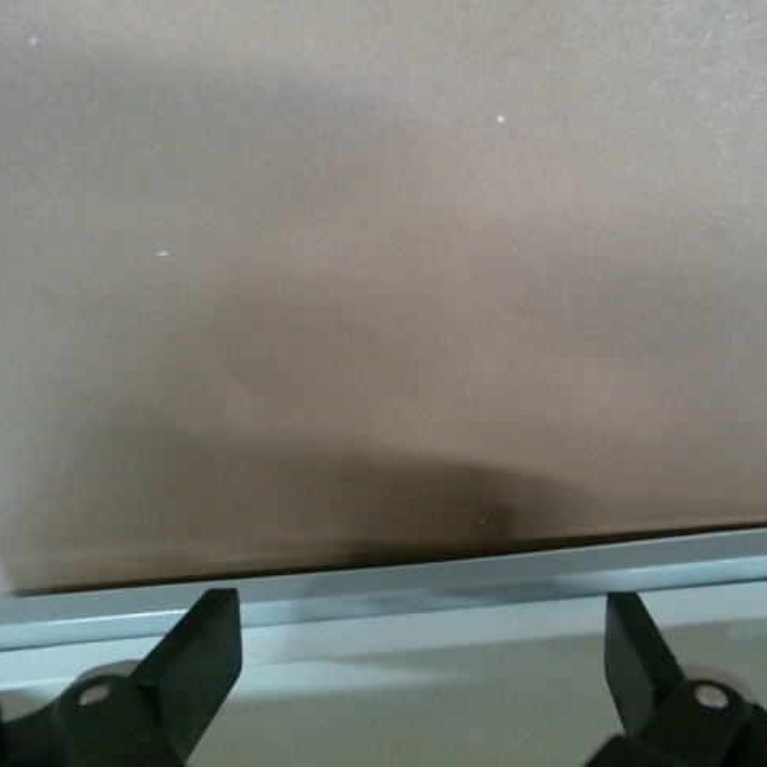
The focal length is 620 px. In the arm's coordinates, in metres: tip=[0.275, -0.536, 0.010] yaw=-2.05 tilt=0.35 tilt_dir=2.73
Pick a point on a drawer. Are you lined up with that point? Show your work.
Drawer: pixel (473, 580)
Where the gripper would land: (424, 597)
Offset right in the picture ≈ 0.014 m
Offset up in the picture ≈ 0.004 m
Picture right, in the arm's axes = (cos(yaw), sin(yaw)) = (cos(-2.05), sin(-2.05)) = (-0.461, -0.887)
Picture up, in the arm's axes = (-sin(yaw), cos(yaw)) = (0.887, -0.461)
Move = offset right × picture right + offset up × picture up = 0.014 × (-0.461, -0.887) + 0.004 × (0.887, -0.461) = (-0.003, -0.014) m
New position = tip + move = (0.275, -0.536) + (-0.003, -0.014) = (0.272, -0.550) m
Distance to move = √((-0.003)² + (-0.014)²) = 0.014 m
Lined up (within 0.02 m)? 0.014 < 0.02, so yes
